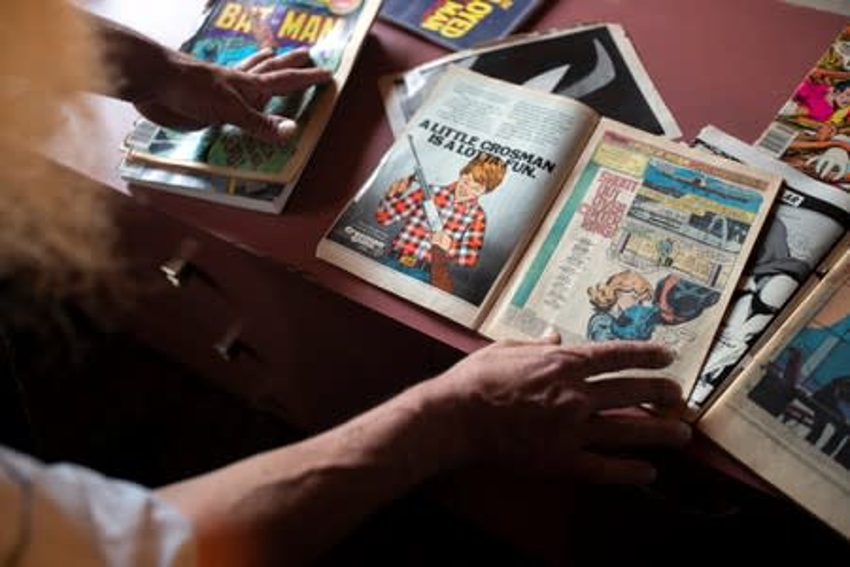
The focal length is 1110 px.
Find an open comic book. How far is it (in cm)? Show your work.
Position in the image: (552, 220)
Endpoints: (359, 193), (748, 250)
Apparent span = √((748 − 359)² + (250 − 193)²) = 393 px
Physical span ≈ 32.0 cm
Distance = focal length × physical span / apparent span = 1110 × 32.0 / 393 = 90.4 cm
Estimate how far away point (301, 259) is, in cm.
92.4
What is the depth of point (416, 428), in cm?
82.3
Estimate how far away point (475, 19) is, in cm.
104.2
